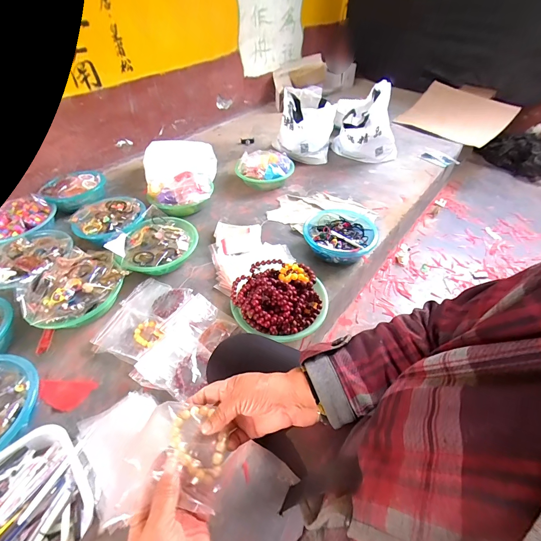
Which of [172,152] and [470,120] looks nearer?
[172,152]

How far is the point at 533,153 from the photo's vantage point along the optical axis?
1.571 meters

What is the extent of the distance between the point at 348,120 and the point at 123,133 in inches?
40.64

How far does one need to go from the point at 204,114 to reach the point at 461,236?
1.480 meters

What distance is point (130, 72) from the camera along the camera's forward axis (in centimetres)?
131.6

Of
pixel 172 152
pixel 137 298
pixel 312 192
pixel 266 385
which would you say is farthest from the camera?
pixel 172 152

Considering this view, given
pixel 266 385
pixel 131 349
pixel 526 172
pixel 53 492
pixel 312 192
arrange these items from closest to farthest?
pixel 266 385
pixel 53 492
pixel 131 349
pixel 312 192
pixel 526 172

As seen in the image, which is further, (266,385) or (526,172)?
(526,172)

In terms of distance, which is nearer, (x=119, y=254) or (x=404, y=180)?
(x=119, y=254)

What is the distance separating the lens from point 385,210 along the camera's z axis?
44.43 inches

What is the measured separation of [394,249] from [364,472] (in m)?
1.145

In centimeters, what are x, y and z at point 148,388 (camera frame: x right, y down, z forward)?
(-26.6, 25.7, 64.4)

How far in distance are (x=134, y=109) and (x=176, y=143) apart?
0.246 meters

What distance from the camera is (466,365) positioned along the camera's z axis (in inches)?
8.35

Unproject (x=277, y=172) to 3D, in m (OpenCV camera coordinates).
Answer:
(0.027, -0.391, 1.183)

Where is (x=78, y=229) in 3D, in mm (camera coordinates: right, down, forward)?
(-614, -132, 946)

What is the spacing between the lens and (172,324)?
72.8cm

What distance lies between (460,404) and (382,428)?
0.071 m

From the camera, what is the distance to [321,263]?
929mm

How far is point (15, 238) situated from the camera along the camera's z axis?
0.919 meters

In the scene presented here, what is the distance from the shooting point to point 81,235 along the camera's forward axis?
3.050 feet

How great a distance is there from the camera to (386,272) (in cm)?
114.9

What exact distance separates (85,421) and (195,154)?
45.23 inches
